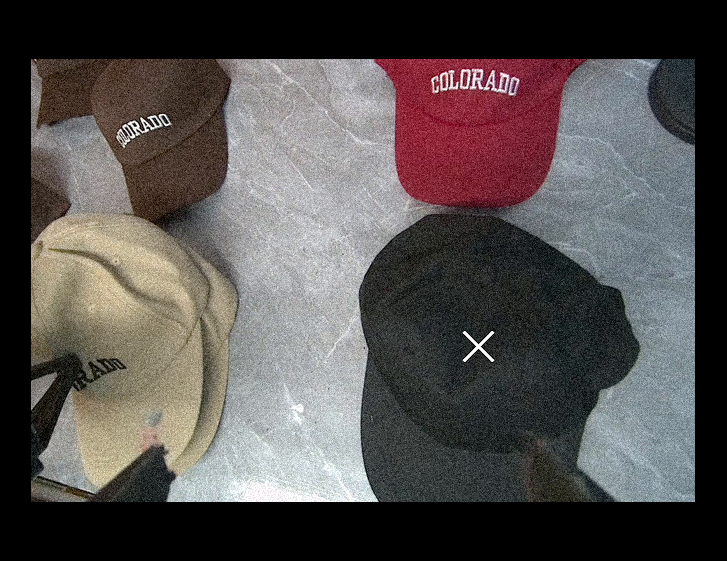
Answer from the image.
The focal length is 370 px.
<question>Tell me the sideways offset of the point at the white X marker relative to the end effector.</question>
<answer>Right by 85mm</answer>
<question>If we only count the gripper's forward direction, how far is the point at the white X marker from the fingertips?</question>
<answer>Approximately 134mm</answer>
